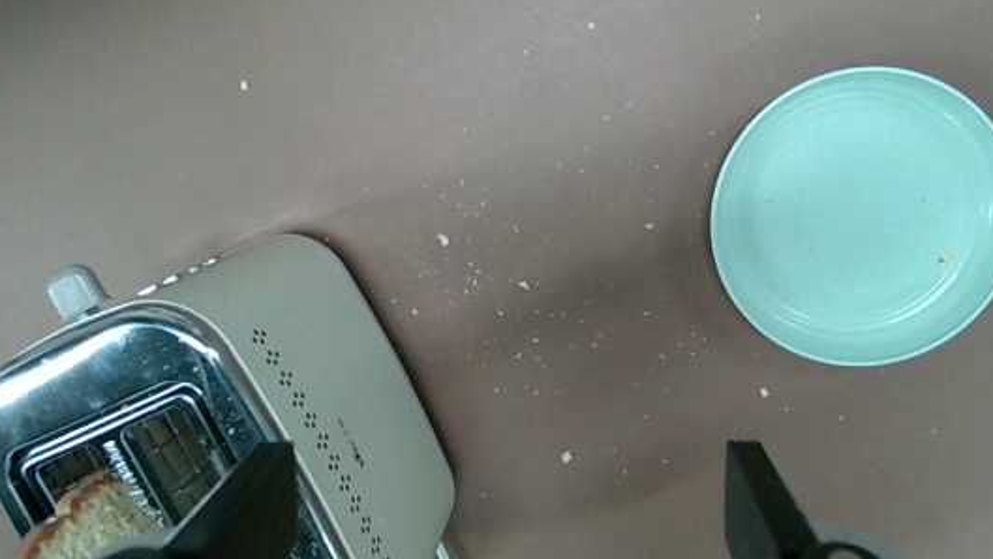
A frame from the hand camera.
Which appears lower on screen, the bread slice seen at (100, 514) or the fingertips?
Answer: The bread slice seen at (100, 514).
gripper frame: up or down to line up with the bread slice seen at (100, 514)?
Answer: Down.
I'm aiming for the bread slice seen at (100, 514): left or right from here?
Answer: Left.
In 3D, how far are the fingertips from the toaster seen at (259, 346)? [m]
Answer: 0.257 metres.
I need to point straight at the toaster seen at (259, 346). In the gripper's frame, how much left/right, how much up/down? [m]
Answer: Left by 0.145 metres and down by 0.042 metres.
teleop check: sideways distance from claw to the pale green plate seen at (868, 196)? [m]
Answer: Right by 0.216 metres.
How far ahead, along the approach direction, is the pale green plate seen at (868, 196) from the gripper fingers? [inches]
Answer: 12.7 inches.
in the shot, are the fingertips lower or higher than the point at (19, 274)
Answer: Lower.
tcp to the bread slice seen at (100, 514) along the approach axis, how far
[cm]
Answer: 18.4 centimetres.
